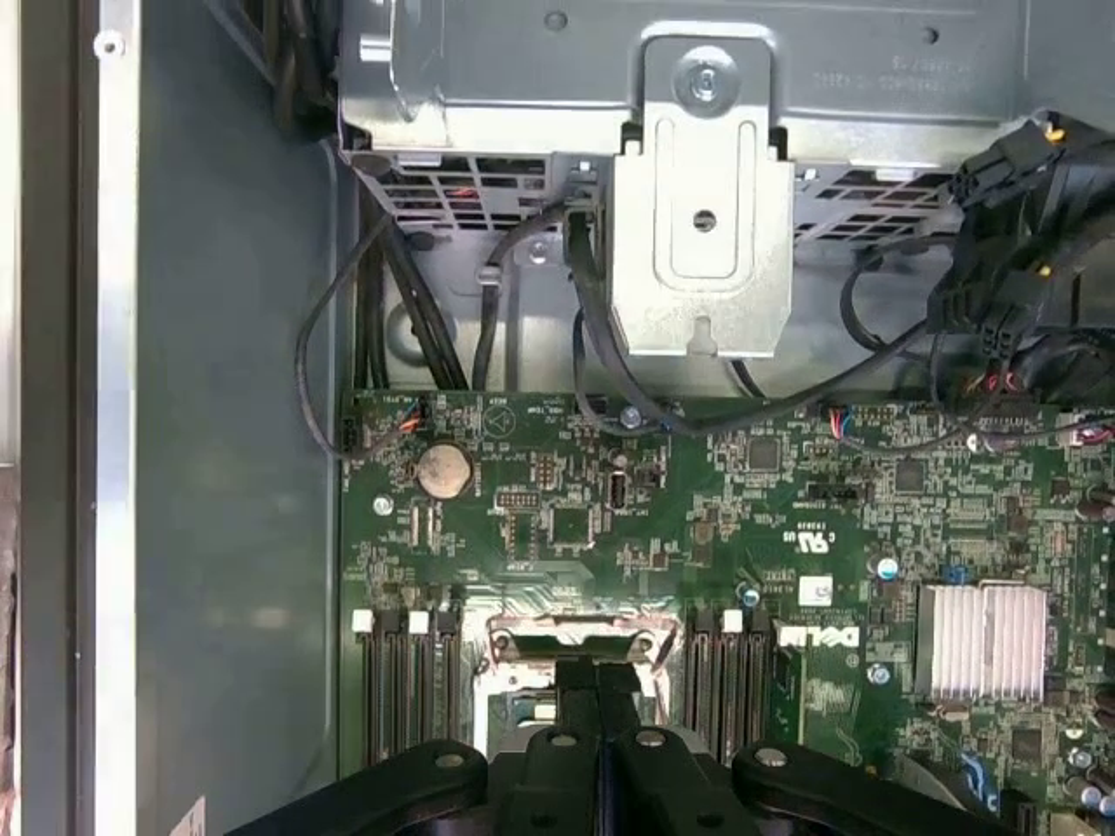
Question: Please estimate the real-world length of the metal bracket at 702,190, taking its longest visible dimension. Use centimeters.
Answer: 8.4 centimeters.

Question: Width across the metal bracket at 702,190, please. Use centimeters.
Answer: 4.8 centimeters.

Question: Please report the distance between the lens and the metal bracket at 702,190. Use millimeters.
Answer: 184 millimeters.

